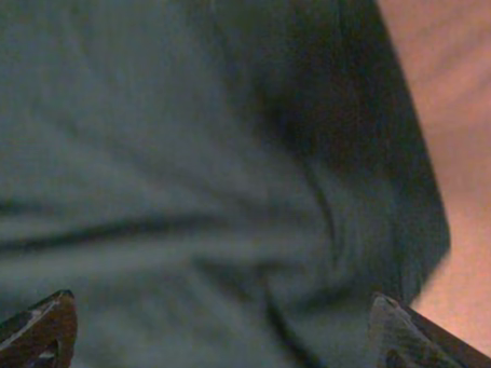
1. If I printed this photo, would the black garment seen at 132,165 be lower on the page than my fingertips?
no
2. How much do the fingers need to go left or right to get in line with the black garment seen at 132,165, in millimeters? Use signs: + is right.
-62
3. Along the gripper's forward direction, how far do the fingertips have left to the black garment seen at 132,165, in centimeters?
15.1
